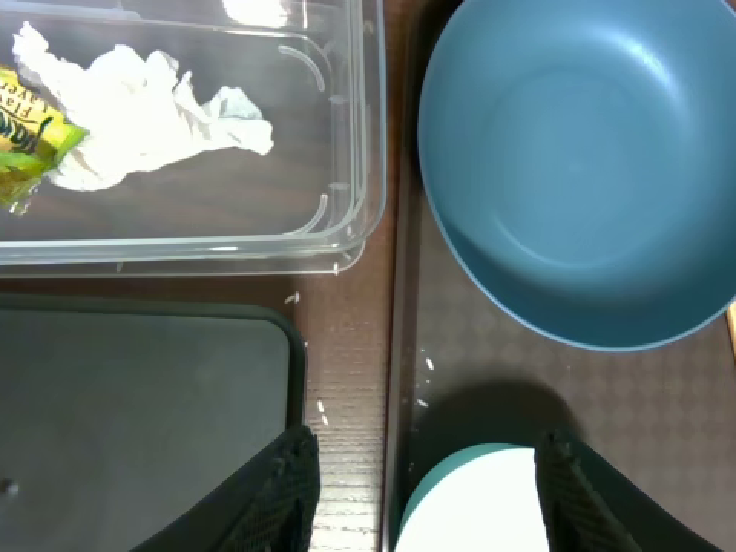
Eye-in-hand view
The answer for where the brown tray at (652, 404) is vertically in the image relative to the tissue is down.
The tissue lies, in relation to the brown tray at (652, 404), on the left side of it in the image.
